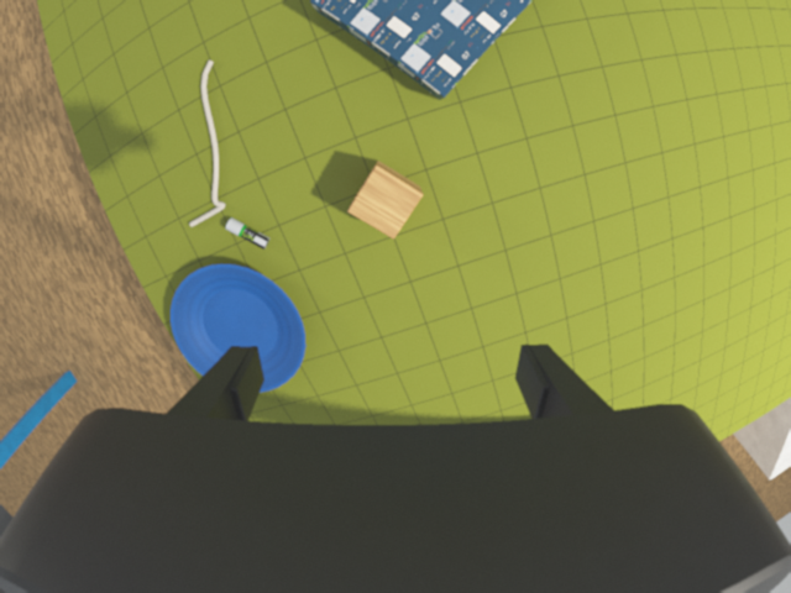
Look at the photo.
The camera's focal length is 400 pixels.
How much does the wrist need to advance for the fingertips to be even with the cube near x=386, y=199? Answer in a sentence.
In the pointing direction, the distance still to close between the jaws and the cube near x=386, y=199 is 25.9 centimetres.
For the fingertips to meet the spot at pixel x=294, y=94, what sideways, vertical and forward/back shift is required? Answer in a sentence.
The three-part move needed to put the fingertips on the spot at pixel x=294, y=94 is 9.5 centimetres left, 10.3 centimetres up and 31.4 centimetres forward.
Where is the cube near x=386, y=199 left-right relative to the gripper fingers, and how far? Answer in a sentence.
The side offset from the fingertips to the cube near x=386, y=199 works out to 0.2 centimetres left.
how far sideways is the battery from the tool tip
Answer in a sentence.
Measured left/right from the fingertips, the battery sits 15.3 centimetres left.
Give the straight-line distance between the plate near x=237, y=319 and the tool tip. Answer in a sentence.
The plate lies roughly 38.8 centimetres from the fingertips.
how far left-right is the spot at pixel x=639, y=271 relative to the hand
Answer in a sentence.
Measured left/right from the fingertips, the spot at pixel x=639, y=271 sits 31.7 centimetres right.
